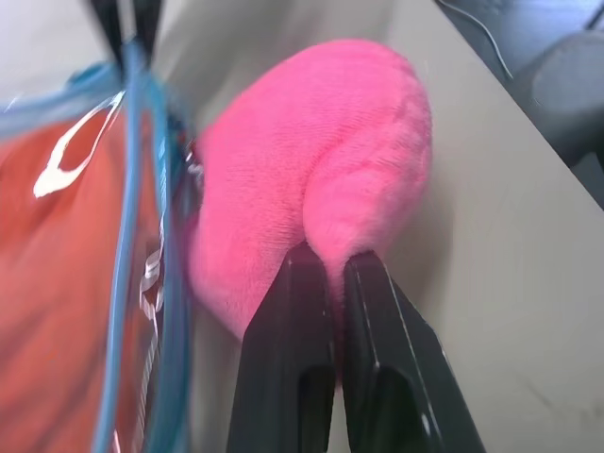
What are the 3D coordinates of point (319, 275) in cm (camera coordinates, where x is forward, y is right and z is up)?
(7.4, 0.3, -0.9)

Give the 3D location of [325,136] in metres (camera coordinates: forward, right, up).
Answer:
(0.095, 0.006, 0.023)

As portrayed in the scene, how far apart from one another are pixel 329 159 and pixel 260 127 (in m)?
0.027

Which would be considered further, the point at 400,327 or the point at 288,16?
the point at 288,16

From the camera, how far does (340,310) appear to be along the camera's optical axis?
0.076 m

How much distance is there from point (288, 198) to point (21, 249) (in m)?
0.113

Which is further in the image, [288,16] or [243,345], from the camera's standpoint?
[288,16]

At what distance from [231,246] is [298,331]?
4.7cm

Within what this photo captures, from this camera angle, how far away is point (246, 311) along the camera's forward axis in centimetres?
9.5

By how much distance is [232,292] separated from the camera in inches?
3.92

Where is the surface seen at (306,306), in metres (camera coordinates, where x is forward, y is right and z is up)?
(0.066, 0.001, -0.014)

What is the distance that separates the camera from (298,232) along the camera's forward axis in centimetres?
9.4

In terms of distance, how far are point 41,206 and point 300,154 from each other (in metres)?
0.116

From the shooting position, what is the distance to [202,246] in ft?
0.356

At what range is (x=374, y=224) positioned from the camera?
8.0cm

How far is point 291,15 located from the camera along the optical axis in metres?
0.215

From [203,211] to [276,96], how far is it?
4.1 cm

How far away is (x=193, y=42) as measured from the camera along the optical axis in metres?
0.210

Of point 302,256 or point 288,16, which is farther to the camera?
point 288,16

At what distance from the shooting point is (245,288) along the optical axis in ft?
0.320

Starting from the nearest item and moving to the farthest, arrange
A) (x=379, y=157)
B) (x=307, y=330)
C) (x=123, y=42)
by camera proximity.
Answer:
1. (x=307, y=330)
2. (x=379, y=157)
3. (x=123, y=42)

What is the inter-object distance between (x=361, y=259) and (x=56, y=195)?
0.134 meters

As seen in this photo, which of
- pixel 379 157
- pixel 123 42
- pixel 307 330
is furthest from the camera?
pixel 123 42
